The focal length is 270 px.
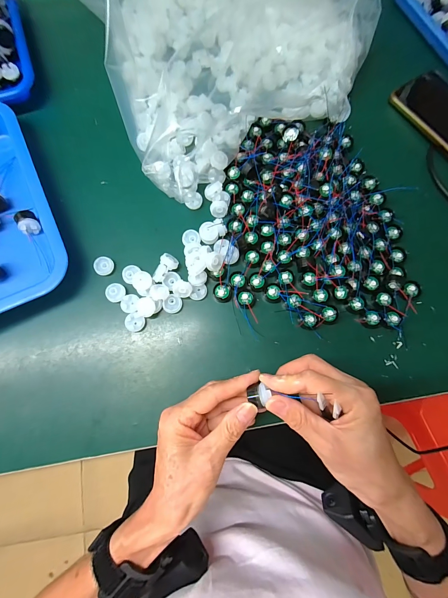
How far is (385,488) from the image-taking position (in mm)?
195

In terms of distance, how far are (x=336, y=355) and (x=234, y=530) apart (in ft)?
0.715

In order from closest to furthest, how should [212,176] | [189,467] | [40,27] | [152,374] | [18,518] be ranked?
[189,467]
[152,374]
[212,176]
[40,27]
[18,518]

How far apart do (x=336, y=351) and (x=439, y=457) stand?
46.3 cm

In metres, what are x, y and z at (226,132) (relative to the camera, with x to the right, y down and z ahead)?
(0.003, -0.206, 0.338)

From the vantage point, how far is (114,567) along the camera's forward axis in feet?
0.699

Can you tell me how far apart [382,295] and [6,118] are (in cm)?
48.5

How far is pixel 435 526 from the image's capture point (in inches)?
8.24

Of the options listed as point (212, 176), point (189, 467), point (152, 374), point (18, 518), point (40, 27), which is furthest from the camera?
point (18, 518)

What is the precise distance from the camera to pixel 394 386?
0.959 ft

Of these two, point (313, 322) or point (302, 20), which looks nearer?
point (313, 322)

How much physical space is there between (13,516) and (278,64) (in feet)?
4.744

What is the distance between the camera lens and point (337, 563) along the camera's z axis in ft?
1.011

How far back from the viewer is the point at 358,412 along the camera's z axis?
0.202 m

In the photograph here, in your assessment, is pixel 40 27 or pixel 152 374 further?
pixel 40 27

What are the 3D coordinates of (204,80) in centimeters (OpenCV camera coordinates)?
(-2.6, -29.4, 36.8)

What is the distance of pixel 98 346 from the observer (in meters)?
0.299

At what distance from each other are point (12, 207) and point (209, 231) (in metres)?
0.250

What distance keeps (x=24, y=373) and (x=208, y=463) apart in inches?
8.80

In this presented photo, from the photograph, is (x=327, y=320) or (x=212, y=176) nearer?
(x=327, y=320)

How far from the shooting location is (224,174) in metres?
0.336

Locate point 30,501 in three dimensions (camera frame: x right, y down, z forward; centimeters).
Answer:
(-66.0, 69.0, 93.4)

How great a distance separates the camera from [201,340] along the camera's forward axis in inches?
11.84
